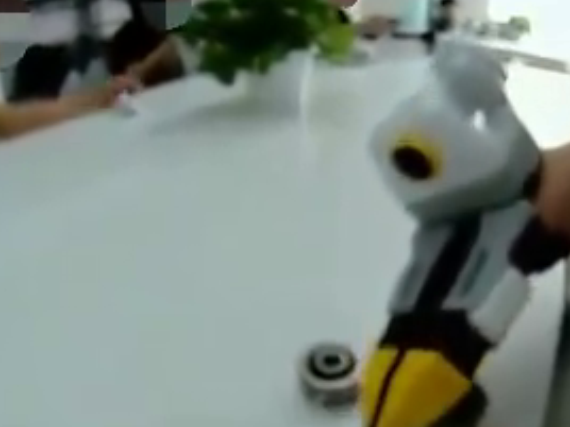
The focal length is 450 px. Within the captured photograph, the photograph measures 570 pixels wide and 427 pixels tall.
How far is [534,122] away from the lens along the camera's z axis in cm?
84.0

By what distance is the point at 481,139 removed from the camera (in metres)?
0.199

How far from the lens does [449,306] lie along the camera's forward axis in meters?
0.194

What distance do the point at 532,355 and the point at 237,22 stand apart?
76.7 centimetres

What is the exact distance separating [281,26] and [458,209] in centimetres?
69.8

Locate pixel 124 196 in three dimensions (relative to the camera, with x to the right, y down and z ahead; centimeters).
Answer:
(-21.6, -2.6, 58.3)

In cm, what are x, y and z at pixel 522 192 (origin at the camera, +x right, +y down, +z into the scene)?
(12.1, -1.3, 20.9)

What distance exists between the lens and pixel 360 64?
149.4 centimetres

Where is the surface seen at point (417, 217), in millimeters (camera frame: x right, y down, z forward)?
(75, 2, 248)

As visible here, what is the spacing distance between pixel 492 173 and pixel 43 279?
1.358 ft

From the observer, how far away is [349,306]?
348mm

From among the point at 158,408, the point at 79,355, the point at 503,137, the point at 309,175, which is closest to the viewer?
the point at 503,137

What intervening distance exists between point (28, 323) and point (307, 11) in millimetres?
729

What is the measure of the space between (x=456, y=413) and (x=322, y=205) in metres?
0.324

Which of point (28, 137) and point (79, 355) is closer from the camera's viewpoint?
point (79, 355)

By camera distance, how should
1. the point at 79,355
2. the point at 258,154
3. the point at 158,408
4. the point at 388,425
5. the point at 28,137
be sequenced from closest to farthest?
the point at 388,425 < the point at 158,408 < the point at 79,355 < the point at 258,154 < the point at 28,137

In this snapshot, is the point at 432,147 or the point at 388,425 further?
the point at 432,147

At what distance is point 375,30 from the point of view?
1.879 meters

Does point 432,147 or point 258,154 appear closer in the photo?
point 432,147

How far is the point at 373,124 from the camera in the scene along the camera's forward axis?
0.817m

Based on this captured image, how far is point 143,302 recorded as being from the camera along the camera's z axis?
0.369 meters

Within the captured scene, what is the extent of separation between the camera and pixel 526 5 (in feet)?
13.030

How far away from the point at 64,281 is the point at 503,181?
0.391m
